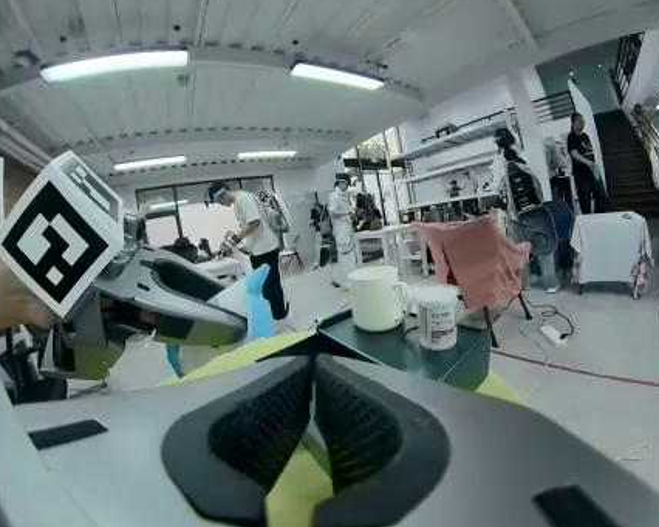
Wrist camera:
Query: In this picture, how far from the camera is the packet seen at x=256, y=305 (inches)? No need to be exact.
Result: ~8 in
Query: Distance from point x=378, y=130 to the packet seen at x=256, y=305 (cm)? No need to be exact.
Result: ~491 cm
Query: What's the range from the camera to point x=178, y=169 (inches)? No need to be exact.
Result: ~169 in
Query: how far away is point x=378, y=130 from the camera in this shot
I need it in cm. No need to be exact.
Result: ~419 cm
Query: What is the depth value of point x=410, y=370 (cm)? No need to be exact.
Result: ~27 cm
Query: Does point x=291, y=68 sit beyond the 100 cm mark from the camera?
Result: yes
